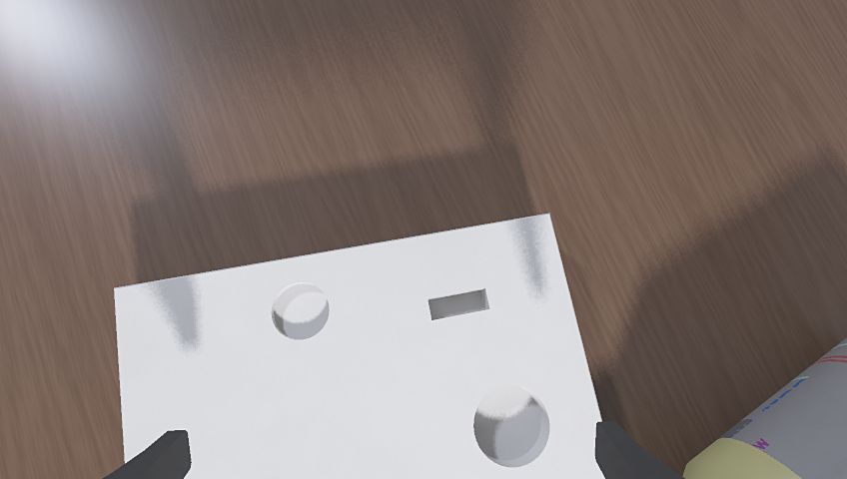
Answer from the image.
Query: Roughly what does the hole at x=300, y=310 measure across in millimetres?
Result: 19
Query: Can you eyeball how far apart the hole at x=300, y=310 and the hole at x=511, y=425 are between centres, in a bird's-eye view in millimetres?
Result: 78
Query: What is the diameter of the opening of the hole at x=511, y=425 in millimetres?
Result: 25
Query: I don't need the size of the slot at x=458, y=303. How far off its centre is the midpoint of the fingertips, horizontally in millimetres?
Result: 45
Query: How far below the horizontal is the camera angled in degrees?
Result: 77
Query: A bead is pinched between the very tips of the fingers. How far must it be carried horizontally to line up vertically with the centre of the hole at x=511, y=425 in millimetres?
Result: 39
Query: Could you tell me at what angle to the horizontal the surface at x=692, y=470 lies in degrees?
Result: 76
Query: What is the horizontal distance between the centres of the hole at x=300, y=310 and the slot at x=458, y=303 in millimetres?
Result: 53
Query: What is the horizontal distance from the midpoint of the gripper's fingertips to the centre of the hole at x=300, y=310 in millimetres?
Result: 47
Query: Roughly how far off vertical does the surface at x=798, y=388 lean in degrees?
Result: 3
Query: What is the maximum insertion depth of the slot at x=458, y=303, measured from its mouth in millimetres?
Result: 7
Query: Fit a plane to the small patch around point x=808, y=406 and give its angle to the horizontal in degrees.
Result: 72
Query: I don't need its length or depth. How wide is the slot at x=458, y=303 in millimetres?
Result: 7
